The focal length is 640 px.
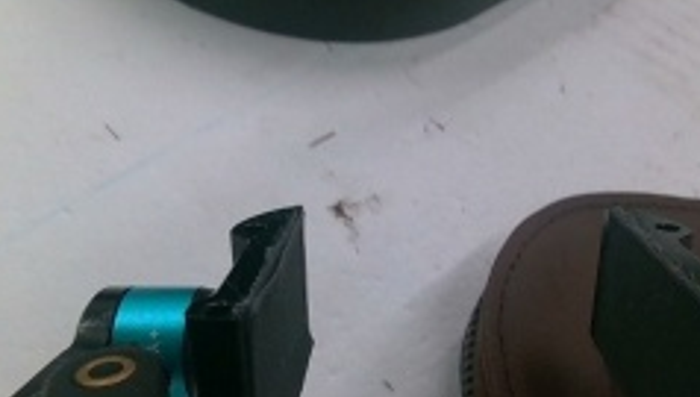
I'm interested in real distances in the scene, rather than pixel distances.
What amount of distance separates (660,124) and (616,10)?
5.5 centimetres

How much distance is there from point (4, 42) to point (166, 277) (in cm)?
8.1

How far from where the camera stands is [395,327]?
13.5 centimetres

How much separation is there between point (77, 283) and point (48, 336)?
1.2 cm

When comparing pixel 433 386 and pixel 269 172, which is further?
pixel 269 172

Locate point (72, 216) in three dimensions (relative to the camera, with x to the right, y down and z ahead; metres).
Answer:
(-0.059, 0.004, 0.140)

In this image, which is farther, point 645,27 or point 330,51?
point 645,27

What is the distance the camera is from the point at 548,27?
209 millimetres

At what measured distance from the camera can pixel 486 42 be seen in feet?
0.655

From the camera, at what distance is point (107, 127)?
0.157 m

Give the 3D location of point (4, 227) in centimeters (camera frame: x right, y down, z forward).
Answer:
(-7.1, 0.6, 13.6)

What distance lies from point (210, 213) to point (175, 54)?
0.053 metres

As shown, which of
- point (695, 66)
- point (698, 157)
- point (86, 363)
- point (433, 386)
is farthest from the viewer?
point (695, 66)

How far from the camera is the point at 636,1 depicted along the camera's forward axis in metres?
0.228

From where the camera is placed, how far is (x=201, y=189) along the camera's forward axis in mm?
150

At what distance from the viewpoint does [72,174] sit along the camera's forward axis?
0.147m

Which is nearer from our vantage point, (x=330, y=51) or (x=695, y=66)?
(x=330, y=51)

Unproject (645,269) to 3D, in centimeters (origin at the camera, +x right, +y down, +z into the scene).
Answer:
(4.0, 1.0, 8.3)

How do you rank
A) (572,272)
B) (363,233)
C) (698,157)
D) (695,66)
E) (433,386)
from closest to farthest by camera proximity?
(572,272)
(433,386)
(363,233)
(698,157)
(695,66)

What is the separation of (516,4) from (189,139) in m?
0.120

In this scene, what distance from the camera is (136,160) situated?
0.499 ft

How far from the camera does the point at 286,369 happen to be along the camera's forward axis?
0.292ft
